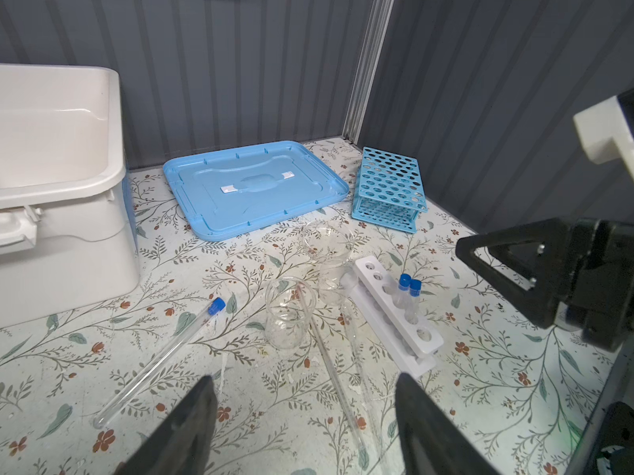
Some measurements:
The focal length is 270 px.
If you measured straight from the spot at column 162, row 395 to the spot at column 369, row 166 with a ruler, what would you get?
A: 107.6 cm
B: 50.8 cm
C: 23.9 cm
B
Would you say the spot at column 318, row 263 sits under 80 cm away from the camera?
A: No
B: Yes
B
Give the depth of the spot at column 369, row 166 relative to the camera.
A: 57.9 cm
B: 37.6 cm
A
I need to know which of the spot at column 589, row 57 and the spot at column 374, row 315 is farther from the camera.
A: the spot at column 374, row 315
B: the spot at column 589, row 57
B
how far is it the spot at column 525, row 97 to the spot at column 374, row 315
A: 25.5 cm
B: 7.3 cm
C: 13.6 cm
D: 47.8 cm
D
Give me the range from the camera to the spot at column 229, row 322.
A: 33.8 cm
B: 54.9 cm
A
